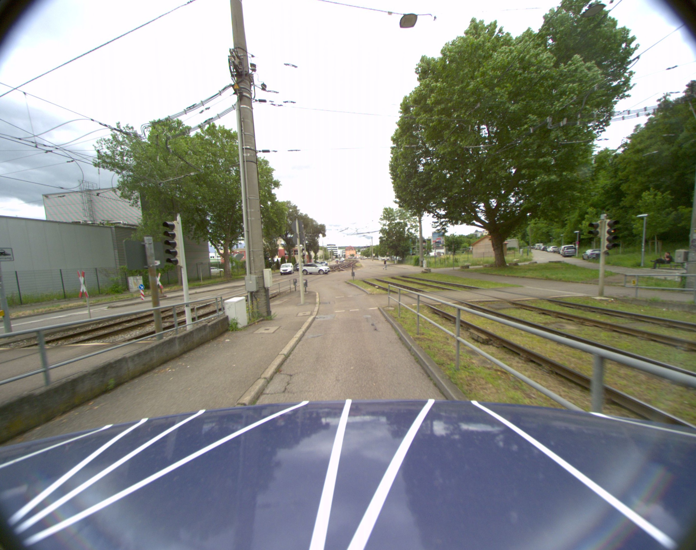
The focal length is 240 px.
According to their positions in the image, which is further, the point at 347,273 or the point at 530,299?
the point at 347,273

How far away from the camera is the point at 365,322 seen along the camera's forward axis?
25.9 ft

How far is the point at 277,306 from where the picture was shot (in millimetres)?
12772

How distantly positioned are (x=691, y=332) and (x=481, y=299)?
17.8 ft

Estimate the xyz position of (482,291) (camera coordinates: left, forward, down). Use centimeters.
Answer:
(-722, 1328, 75)

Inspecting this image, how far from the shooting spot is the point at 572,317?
806cm

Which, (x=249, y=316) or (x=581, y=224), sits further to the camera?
(x=581, y=224)

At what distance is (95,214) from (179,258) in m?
36.4

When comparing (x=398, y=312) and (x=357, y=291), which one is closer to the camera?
(x=398, y=312)

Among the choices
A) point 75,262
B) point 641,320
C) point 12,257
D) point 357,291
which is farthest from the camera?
point 75,262

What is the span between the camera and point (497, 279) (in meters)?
18.2

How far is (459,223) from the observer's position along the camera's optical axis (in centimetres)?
2683

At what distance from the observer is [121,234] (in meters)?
27.8

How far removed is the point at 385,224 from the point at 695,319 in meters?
53.8

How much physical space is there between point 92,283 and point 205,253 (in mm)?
16349

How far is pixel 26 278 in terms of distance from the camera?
813 inches

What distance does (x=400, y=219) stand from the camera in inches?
2287

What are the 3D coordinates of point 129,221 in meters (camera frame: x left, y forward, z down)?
(27.51, 30.61, -6.99)

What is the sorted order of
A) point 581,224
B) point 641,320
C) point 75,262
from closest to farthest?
point 641,320 → point 75,262 → point 581,224

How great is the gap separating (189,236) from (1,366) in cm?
2813

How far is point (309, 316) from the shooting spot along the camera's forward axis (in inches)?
377

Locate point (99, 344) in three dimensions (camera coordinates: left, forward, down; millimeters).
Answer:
(8813, 8622, 2352)

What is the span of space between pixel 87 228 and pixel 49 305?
10116 millimetres
